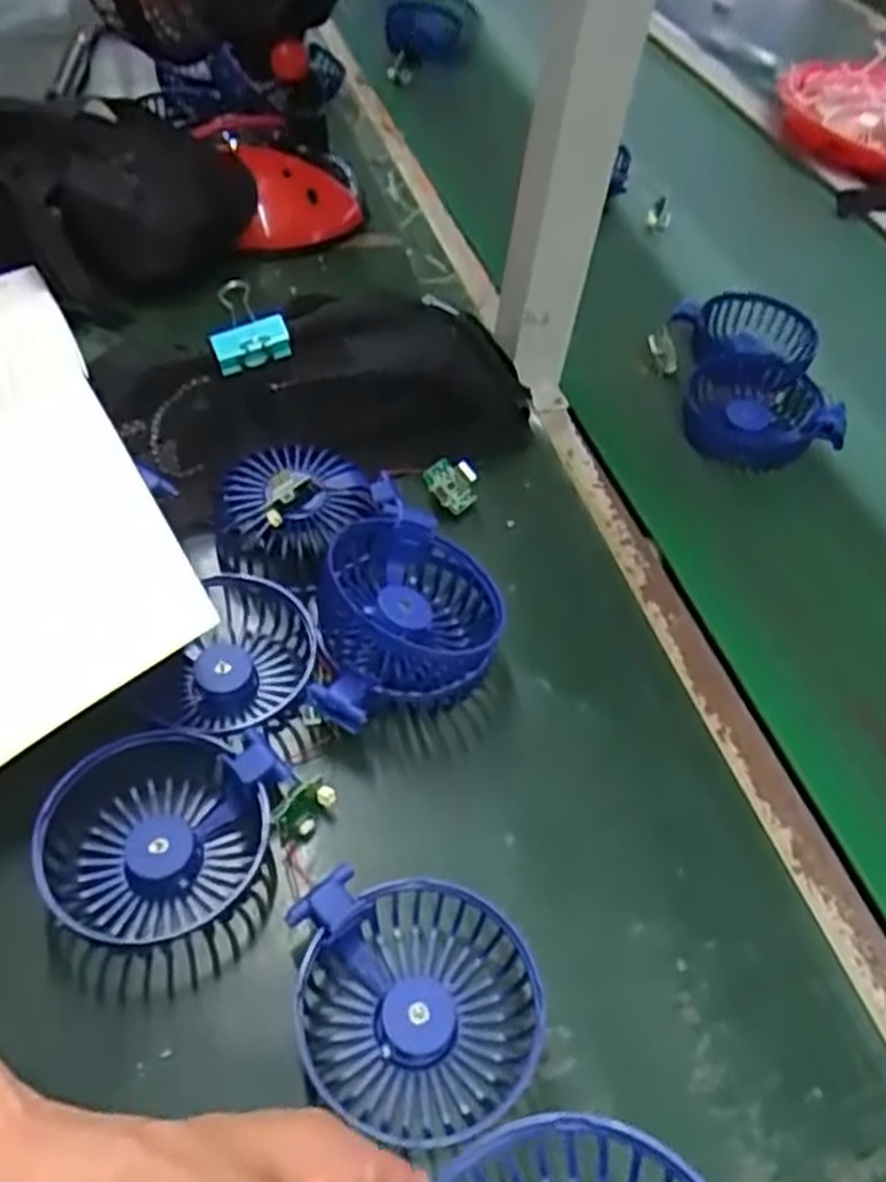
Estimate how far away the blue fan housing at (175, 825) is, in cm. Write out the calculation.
Opposite edges: (31, 839), (270, 839)
True size ≈ 9.9 cm
Apparent size = 270 - 31 = 239 px
Focal length ≈ 880 px
Distance from the camera = focal length · true size / apparent size = 880 · 9.9 / 239 = 36.5 cm
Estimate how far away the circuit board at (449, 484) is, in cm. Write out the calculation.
Opposite edges: (449, 461), (449, 514)
True size ≈ 3.1 cm
Apparent size = 514 - 461 = 53 px
Distance from the camera = focal length · true size / apparent size = 880 · 3.1 / 53 = 51.5 cm
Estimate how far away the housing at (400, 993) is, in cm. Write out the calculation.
Opposite edges: (413, 878), (413, 1151)
True size ≈ 10.3 cm
Apparent size = 1151 - 878 = 273 px
Distance from the camera = focal length · true size / apparent size = 880 · 10.3 / 273 = 33.2 cm
